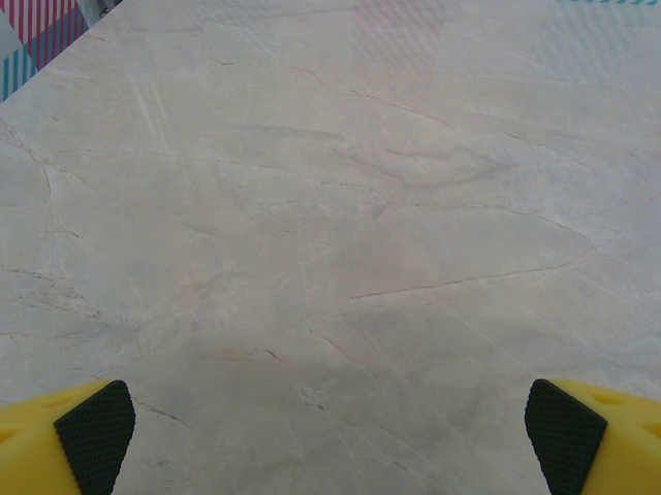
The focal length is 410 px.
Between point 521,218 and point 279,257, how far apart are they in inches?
4.73

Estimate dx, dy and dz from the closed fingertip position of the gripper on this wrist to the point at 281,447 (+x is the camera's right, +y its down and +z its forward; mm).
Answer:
(-16, 33, 45)

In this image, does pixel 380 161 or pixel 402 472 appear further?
pixel 380 161

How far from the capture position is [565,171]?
220 mm

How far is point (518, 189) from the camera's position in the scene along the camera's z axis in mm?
212

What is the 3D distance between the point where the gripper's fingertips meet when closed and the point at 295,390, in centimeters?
6.0

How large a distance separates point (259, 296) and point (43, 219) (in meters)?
0.123

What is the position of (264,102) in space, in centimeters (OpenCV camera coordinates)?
(-3.9, -9.5, 26.3)

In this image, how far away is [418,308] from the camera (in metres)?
0.169

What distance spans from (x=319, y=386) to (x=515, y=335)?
0.265 ft

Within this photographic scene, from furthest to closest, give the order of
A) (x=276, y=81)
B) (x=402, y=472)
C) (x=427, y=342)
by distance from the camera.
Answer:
(x=276, y=81) → (x=427, y=342) → (x=402, y=472)

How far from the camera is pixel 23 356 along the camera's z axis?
0.159m

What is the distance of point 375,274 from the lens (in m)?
0.180

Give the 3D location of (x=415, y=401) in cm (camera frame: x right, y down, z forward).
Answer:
(3.3, 5.6, 14.7)

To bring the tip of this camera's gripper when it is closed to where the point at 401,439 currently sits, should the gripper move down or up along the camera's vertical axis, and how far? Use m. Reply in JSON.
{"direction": "down", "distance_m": 0.031}

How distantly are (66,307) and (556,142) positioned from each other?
0.879 feet

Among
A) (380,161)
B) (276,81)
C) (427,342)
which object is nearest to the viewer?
(427,342)

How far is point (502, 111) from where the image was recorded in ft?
0.832

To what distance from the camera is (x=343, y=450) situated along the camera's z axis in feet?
0.449

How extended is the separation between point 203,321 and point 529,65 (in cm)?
28.0

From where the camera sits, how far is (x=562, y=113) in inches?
9.91

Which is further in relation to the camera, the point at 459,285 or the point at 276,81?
the point at 276,81

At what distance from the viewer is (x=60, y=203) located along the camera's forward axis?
20.9 cm

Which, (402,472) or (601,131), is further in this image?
(601,131)

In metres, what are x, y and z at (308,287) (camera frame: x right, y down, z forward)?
(-0.007, 0.017, 0.177)

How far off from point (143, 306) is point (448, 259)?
13.6 centimetres

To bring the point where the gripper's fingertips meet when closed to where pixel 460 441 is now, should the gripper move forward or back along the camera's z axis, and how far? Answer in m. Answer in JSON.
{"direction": "forward", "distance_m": 0.045}
